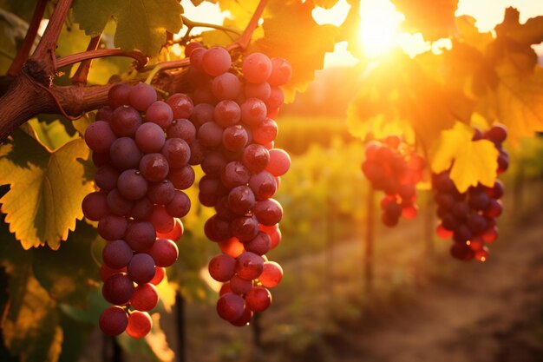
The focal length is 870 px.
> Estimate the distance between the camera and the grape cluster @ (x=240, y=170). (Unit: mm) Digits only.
587
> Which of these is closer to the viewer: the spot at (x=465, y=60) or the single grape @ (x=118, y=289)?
single grape @ (x=118, y=289)
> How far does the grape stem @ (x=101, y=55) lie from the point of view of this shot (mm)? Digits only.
581
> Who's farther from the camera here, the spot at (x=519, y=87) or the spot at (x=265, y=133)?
spot at (x=519, y=87)
